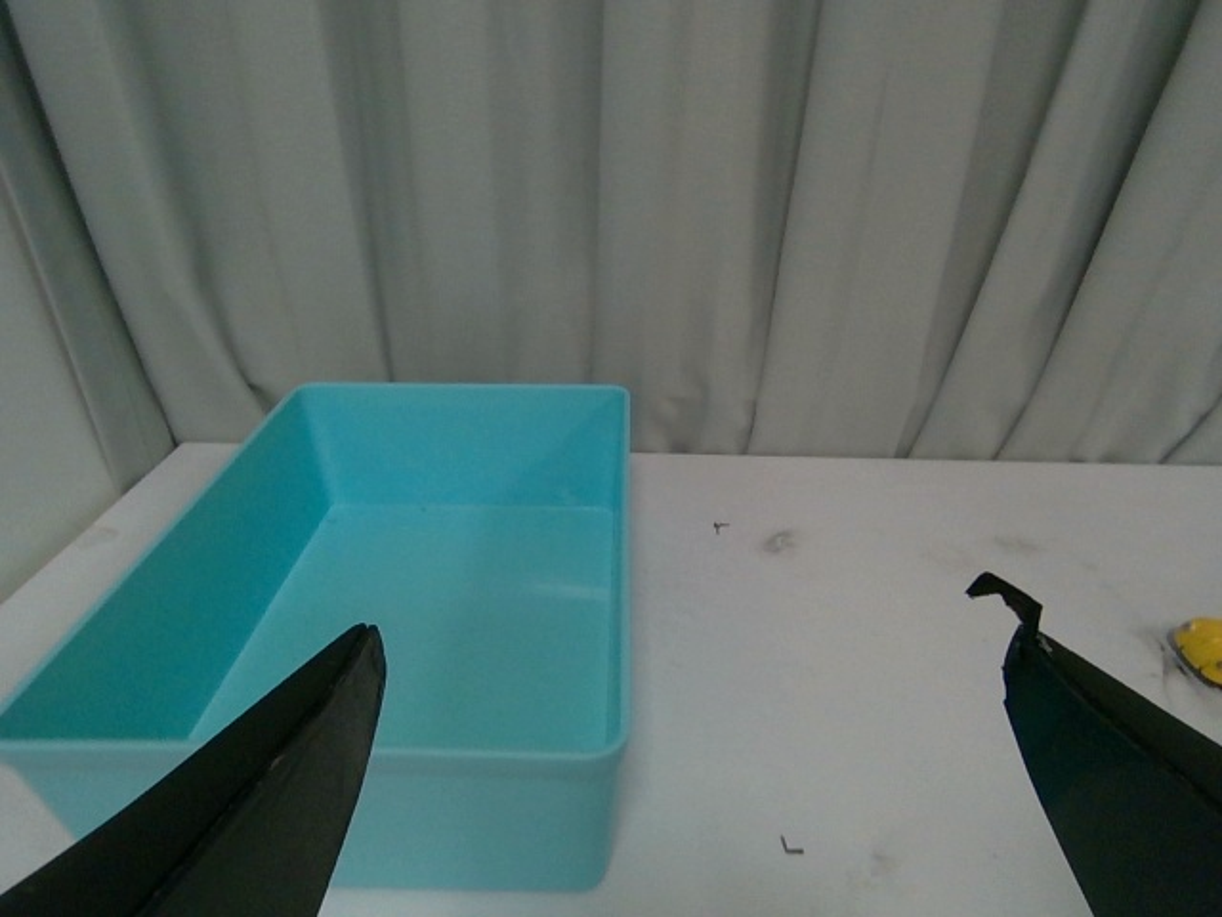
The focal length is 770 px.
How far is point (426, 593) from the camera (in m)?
0.50
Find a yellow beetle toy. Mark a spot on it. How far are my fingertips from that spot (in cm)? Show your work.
Where the fingertips would meet: at (677, 630), depth ≈ 10.2 cm
Yellow beetle toy: at (1201, 652), depth ≈ 43.7 cm
Ahead = object depth - fingertip depth = 43.7 - 10.2 = 33.5 cm
Right of the fingertips ≈ 33.3 cm
Down from the fingertips ≈ 8.4 cm
Total distance = √(ahead² + right² + down²) = √(33.5² + 33.3² + 8.4²) = 48.0 cm
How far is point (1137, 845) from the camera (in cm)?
7.7
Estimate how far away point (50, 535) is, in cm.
54.7
